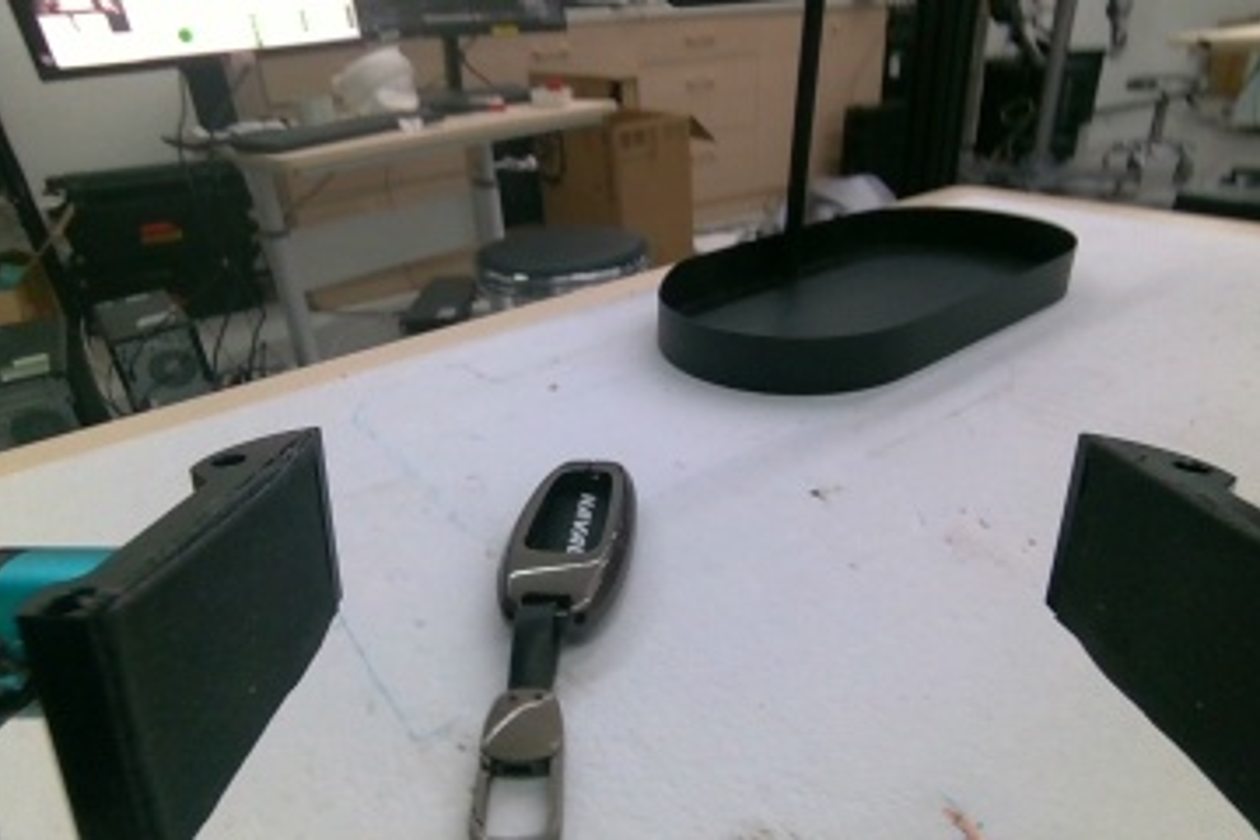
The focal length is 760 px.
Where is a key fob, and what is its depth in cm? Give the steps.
Pixel: (575, 519)
Edge pixels: (516, 530), (629, 555)
Size in pixels = √((629 - 516)² + (555 - 530)²) = 116 px
True size ≈ 3.8 cm
Distance = focal length · true size / size in pixels = 760 · 3.8 / 116 = 24.9 cm
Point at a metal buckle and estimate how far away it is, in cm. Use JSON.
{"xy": [519, 729], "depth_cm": 19.4}
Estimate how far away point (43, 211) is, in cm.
232.4
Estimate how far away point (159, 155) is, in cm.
260.6
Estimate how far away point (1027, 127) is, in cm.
331.7
